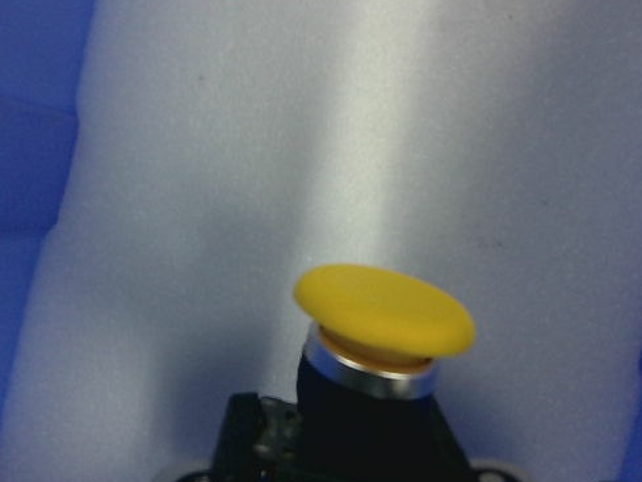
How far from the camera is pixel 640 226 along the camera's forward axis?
0.580 ft

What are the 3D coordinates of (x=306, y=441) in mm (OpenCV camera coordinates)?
(-3, 44, 137)

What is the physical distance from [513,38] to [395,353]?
0.321 ft

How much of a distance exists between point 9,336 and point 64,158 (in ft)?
0.173

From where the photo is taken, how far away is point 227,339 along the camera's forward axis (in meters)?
0.178

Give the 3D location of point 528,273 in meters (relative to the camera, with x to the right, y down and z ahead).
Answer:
(0.059, 0.009, 0.178)

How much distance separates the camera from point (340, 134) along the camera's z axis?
0.175 metres

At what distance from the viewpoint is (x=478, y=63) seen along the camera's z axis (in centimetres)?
17.4

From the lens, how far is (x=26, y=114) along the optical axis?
14.3 centimetres

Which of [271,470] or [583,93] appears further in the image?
[583,93]

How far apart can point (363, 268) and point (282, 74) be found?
60mm

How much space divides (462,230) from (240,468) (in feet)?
0.300

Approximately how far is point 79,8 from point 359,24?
77mm

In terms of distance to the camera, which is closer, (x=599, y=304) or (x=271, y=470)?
(x=271, y=470)

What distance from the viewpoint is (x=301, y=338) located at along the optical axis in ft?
0.586

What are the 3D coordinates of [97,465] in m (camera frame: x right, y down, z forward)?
(-0.066, 0.066, 0.179)

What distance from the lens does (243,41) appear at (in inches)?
6.78

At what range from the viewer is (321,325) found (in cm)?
14.1

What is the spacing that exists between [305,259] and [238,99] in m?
0.050

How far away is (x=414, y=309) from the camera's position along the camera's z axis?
0.144m
